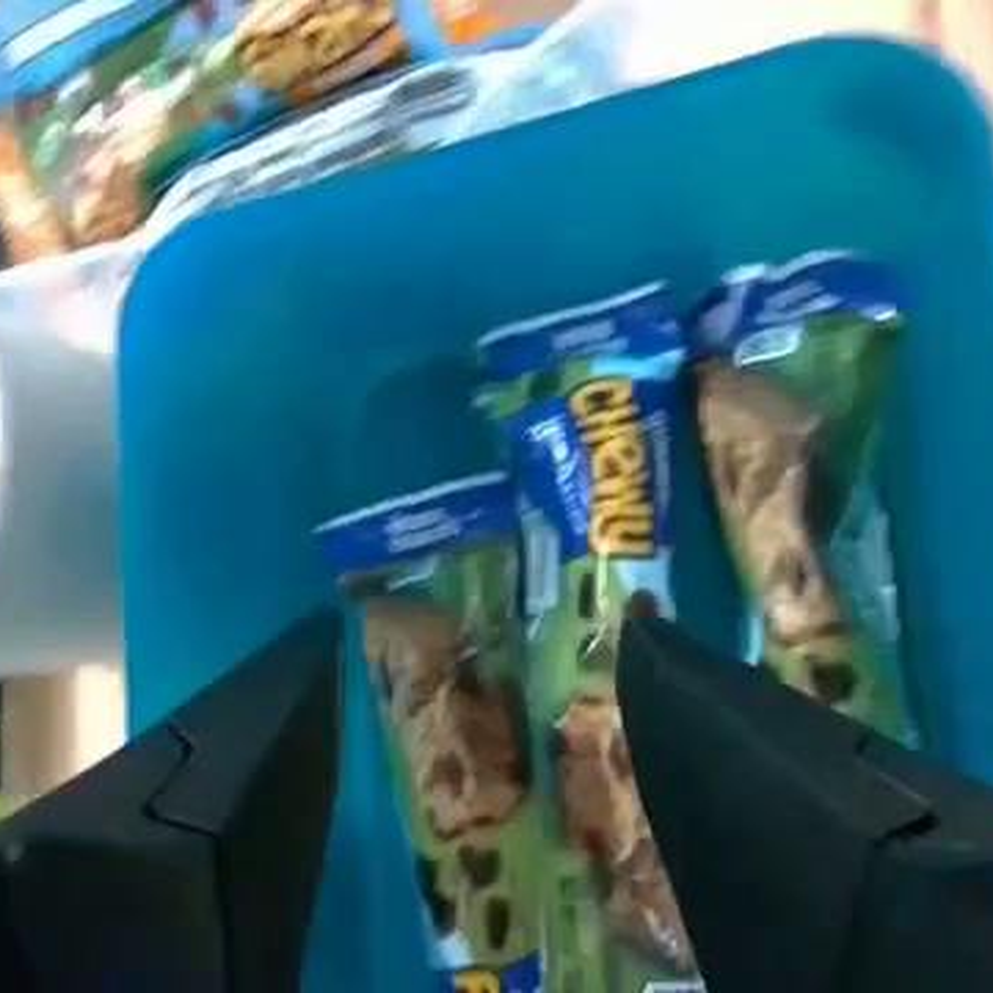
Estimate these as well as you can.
1. Scanning the photo from its right edge to its left, does the centre come before or after the blue bin at (244, 415)? Format: JSON
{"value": "before"}
2. Suppose the right side of the image were blacked out. Would the part of the blue bin at (244, 415) be hidden? Format: JSON
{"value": "no"}
3. Which side of the white pot at (53, 473) would you tap to send it toward the middle of the picture, left or right? Format: JSON
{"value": "left"}
